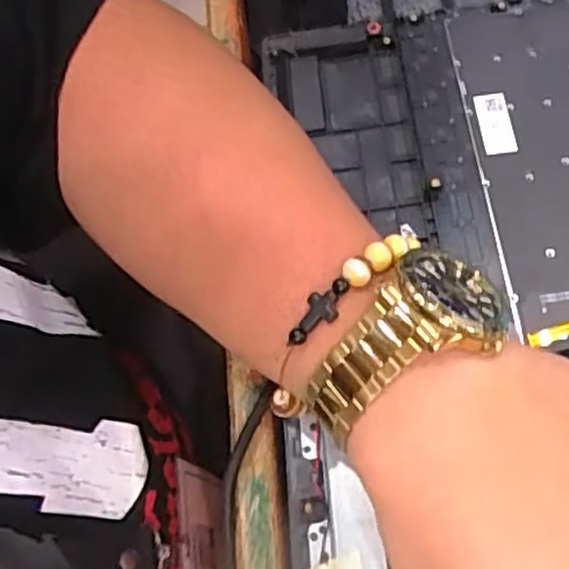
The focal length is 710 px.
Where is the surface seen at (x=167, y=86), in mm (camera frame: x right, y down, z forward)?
(-46, -80, 286)

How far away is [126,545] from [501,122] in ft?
0.878

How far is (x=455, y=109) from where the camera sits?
348 millimetres

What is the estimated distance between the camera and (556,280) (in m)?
0.303

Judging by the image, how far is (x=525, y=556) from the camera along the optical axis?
209mm

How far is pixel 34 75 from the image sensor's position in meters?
0.303

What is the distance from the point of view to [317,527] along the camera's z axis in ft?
0.934

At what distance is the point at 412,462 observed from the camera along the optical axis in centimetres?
21.8

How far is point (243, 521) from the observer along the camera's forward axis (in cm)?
29.5

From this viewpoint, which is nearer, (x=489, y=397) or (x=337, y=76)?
(x=489, y=397)

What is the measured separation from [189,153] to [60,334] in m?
0.115

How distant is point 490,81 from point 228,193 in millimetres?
169

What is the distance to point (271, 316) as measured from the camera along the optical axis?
0.798ft

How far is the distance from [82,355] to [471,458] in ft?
0.647

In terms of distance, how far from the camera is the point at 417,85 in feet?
1.171

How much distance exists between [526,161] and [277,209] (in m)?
0.147

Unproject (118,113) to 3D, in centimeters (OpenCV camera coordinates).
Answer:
(-6.4, -6.9, 28.7)

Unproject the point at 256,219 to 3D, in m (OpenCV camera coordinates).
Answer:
(-0.009, -0.024, 0.251)

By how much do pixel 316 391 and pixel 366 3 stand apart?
0.254 m
